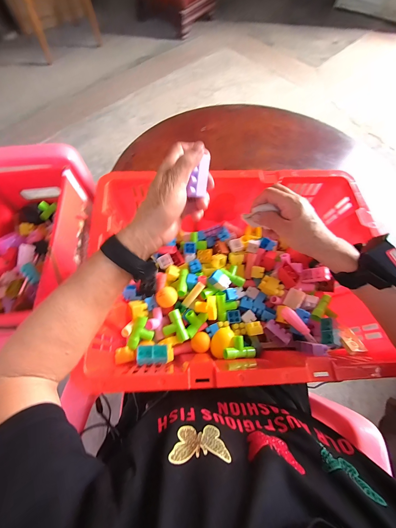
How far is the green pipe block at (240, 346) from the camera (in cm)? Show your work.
Edges: (223, 351), (256, 351)
Real size: about 6.0 cm
Apparent size = 256 - 223 = 33 px
Focal length: about 230 px
Distance = focal length * real size / apparent size = 230 * 6.0 / 33 = 41.8 cm
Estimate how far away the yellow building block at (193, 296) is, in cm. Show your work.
Edges: (202, 283), (184, 306)
Real size: about 6.0 cm
Apparent size = sqrt((202 - 184)^2 + (306 - 283)^2) = 29 px
Distance = focal length * real size / apparent size = 230 * 6.0 / 29 = 47.6 cm
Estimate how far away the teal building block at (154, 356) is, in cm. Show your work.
Edges: (136, 355), (168, 353)
Real size: about 5.0 cm
Apparent size = sqrt((168 - 136)^2 + (355 - 353)^2) = 32 px
Distance = focal length * real size / apparent size = 230 * 5.0 / 32 = 35.9 cm
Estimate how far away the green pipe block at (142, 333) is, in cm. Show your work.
Edges: (127, 346), (153, 330)
Real size: about 5.4 cm
Apparent size = sqrt((153 - 127)^2 + (346 - 330)^2) = 31 px
Distance = focal length * real size / apparent size = 230 * 5.4 / 31 = 40.1 cm
